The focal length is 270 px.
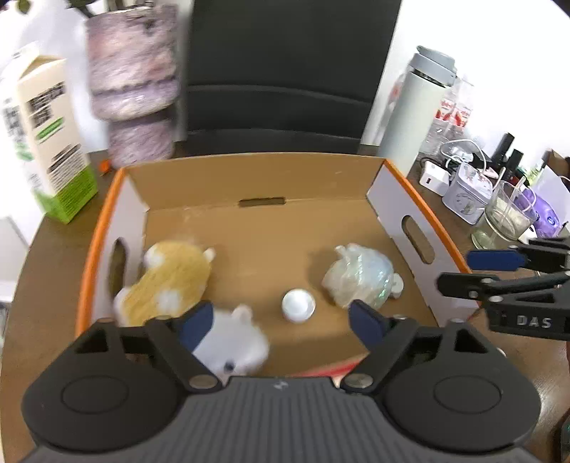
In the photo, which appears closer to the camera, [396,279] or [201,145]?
[396,279]

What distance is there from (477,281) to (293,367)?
0.522 ft

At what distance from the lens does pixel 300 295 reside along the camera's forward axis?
0.241 meters

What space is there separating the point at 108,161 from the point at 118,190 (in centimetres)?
17.6

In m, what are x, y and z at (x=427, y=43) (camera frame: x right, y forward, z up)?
(0.273, 0.341, 0.363)

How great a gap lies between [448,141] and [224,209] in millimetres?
487

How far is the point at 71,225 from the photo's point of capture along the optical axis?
26.2cm

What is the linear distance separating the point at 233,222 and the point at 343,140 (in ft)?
0.672

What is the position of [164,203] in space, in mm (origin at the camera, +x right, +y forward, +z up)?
(-140, 293, 41)

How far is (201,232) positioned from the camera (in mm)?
286

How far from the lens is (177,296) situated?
176 mm

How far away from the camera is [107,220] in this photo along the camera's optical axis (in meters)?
0.196

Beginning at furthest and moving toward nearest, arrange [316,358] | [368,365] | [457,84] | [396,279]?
[457,84] → [396,279] → [316,358] → [368,365]

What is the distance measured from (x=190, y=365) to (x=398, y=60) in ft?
1.743

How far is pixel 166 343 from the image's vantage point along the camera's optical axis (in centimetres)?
7.6

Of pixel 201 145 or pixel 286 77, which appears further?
pixel 201 145

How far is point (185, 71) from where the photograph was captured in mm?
259

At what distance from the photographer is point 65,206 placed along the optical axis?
24.9 centimetres

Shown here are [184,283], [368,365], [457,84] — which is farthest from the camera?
[457,84]

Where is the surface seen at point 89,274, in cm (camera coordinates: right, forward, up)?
(-13.9, 15.4, -2.7)

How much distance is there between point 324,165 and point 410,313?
19.9 centimetres

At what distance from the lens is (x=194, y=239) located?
279 millimetres

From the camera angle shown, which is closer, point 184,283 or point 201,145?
point 184,283
